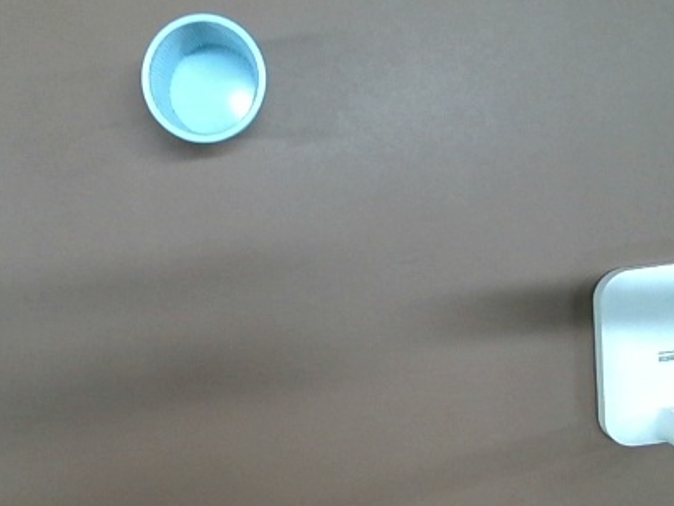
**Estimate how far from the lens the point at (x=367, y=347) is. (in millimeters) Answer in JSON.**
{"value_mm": 608}

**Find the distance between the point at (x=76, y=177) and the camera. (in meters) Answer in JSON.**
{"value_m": 0.568}

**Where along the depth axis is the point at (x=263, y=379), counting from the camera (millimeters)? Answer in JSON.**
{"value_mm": 604}

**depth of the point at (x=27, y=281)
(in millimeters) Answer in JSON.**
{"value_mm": 575}

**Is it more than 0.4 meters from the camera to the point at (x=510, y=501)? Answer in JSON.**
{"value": true}

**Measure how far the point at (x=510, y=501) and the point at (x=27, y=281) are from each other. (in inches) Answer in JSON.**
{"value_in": 20.0}

